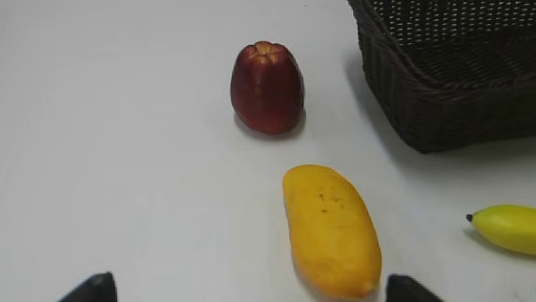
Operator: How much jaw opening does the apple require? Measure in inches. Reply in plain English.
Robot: To grasp the apple, the gripper must open about 2.8 in.
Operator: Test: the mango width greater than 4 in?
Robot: No
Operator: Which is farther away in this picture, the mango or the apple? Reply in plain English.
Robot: Of the mango and the apple, the one sitting further away is the apple.
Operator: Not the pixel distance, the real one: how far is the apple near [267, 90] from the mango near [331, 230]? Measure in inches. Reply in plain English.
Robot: Taking depth into account, the apple and the mango are 6.6 in apart.
